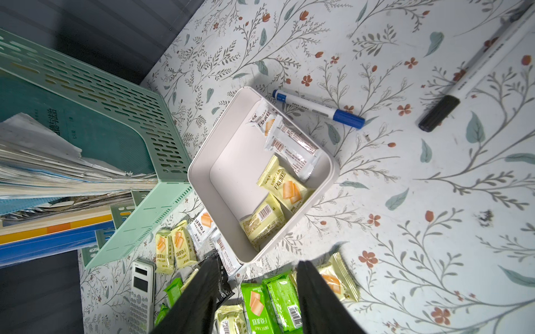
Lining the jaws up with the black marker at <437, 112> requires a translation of 7.7 in right and 1.7 in up.
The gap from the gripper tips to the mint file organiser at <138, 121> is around 15.3 in.
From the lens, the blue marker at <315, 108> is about 10.7 in away.
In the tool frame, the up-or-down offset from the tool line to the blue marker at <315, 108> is 1.3 in up.
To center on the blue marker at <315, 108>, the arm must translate right.
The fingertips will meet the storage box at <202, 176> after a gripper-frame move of 4.4 in left, 3.7 in down and 9.8 in forward.
